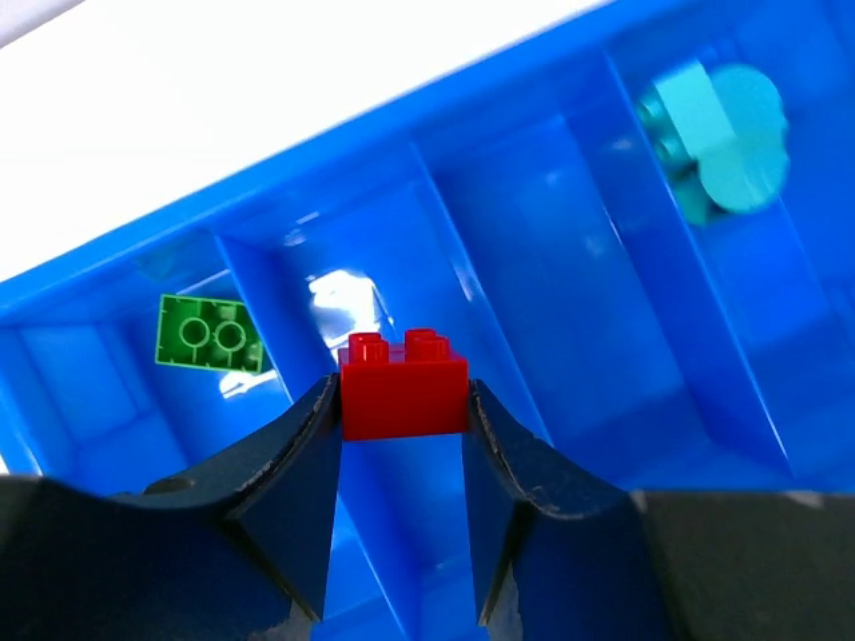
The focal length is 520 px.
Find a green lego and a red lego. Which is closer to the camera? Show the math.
Green lego: at (203, 333), depth ≈ 23.5 cm
Red lego: at (402, 390), depth ≈ 12.7 cm
Compare the depths: 12.7 < 23.5
Answer: red lego
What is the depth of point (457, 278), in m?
0.255
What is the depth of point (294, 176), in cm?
17.6
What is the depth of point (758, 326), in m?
0.258
